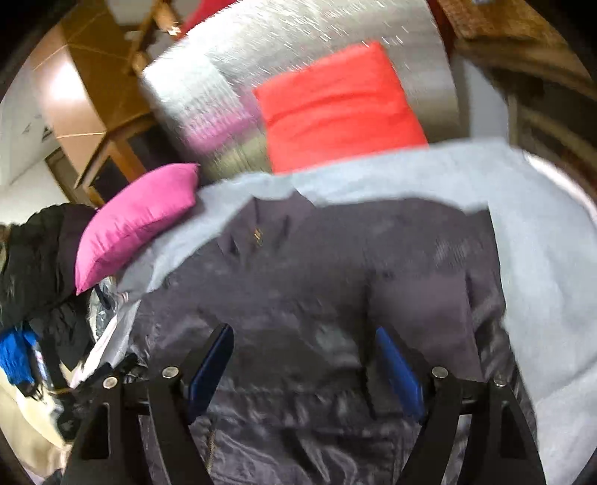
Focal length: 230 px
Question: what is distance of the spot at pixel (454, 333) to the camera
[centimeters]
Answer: Estimated at 11.8 centimeters.

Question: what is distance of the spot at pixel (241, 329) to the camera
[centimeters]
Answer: Estimated at 21.7 centimeters.

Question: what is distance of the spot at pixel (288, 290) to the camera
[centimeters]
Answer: Estimated at 22.6 centimeters.

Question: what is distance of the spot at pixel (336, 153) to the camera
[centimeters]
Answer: Estimated at 44.3 centimeters.

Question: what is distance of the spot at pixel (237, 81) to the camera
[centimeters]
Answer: Estimated at 50.5 centimeters.

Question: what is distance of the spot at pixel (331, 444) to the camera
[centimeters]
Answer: Estimated at 11.6 centimeters.

